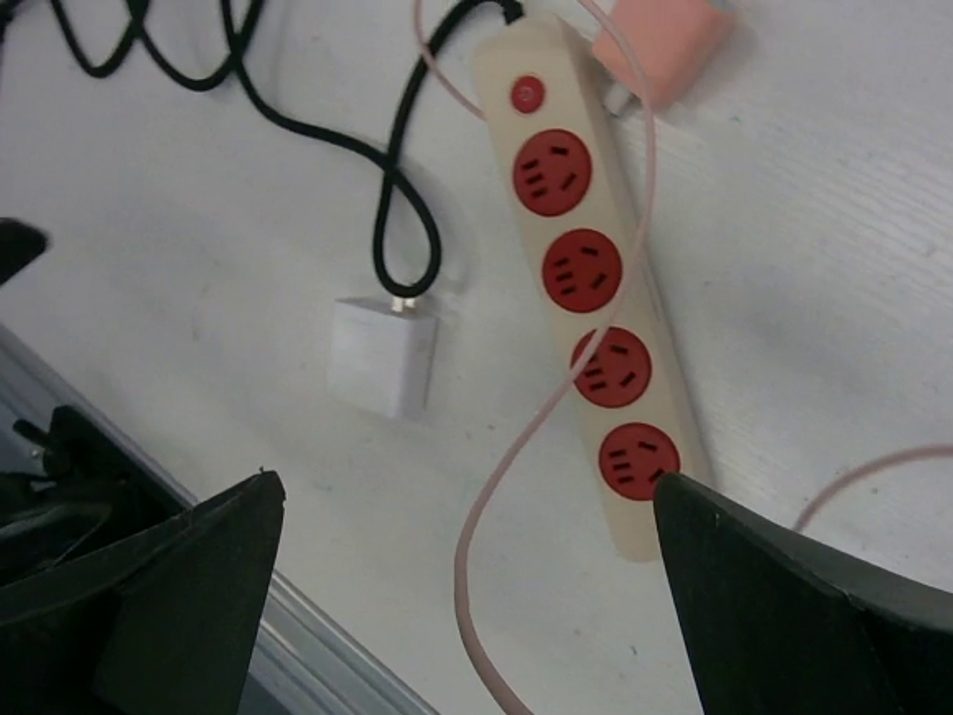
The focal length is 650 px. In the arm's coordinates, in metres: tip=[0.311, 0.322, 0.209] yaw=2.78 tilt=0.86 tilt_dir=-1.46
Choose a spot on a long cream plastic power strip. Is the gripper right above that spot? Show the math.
Long cream plastic power strip: pixel (547, 119)
Going straight down, the gripper lands at: (634, 404)
Error right in the image ~ -0.039 m
Error up in the image ~ 0.123 m
Image right, in the arm's axes = (cos(yaw), sin(yaw)) = (cos(2.78), sin(2.78)) = (-0.935, 0.354)
Image up, in the arm's axes = (-sin(yaw), cos(yaw)) = (-0.354, -0.935)
Move = error right * image right + error up * image up = -0.039 * (-0.935, 0.354) + 0.123 * (-0.354, -0.935) = (-0.007, -0.129) m
Target = tip + move = (0.311, 0.322) + (-0.007, -0.129) = (0.304, 0.193) m
Length of the move = sqrt((-0.007)**2 + (-0.129)**2) = 0.129 m
Lined up (within 0.02 m)? 0.129 >= 0.02, so no
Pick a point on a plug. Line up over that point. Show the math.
Plug: pixel (382, 346)
Going straight down, the gripper lands at: (634, 404)
Error right in the image ~ -0.133 m
Error up in the image ~ 0.022 m
Image right, in the arm's axes = (cos(yaw), sin(yaw)) = (cos(2.78), sin(2.78)) = (-0.935, 0.354)
Image up, in the arm's axes = (-sin(yaw), cos(yaw)) = (-0.354, -0.935)
Move = error right * image right + error up * image up = -0.133 * (-0.935, 0.354) + 0.022 * (-0.354, -0.935) = (0.117, -0.068) m
Target = tip + move = (0.311, 0.322) + (0.117, -0.068) = (0.428, 0.254) m
Length of the move = sqrt(0.117**2 + (-0.068)**2) = 0.135 m
Lined up already (within 0.02 m)? 0.135 >= 0.02, so no
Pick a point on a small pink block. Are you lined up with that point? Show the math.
Small pink block: pixel (675, 37)
Going straight down, the gripper lands at: (634, 404)
Error right in the image ~ 0.013 m
Error up in the image ~ 0.148 m
Image right, in the arm's axes = (cos(yaw), sin(yaw)) = (cos(2.78), sin(2.78)) = (-0.935, 0.354)
Image up, in the arm's axes = (-sin(yaw), cos(yaw)) = (-0.354, -0.935)
Move = error right * image right + error up * image up = 0.013 * (-0.935, 0.354) + 0.148 * (-0.354, -0.935) = (-0.065, -0.134) m
Target = tip + move = (0.311, 0.322) + (-0.065, -0.134) = (0.246, 0.188) m
Length of the move = sqrt((-0.065)**2 + (-0.134)**2) = 0.149 m
Lined up (within 0.02 m)? 0.149 >= 0.02, so no
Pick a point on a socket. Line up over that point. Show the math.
Socket: pixel (553, 163)
Going straight down, the gripper lands at: (634, 404)
Error right in the image ~ -0.036 m
Error up in the image ~ 0.104 m
Image right, in the arm's axes = (cos(yaw), sin(yaw)) = (cos(2.78), sin(2.78)) = (-0.935, 0.354)
Image up, in the arm's axes = (-sin(yaw), cos(yaw)) = (-0.354, -0.935)
Move = error right * image right + error up * image up = -0.036 * (-0.935, 0.354) + 0.104 * (-0.354, -0.935) = (-0.003, -0.110) m
Target = tip + move = (0.311, 0.322) + (-0.003, -0.110) = (0.308, 0.212) m
Length of the move = sqrt((-0.003)**2 + (-0.110)**2) = 0.110 m
Lined up already (within 0.02 m)? 0.110 >= 0.02, so no
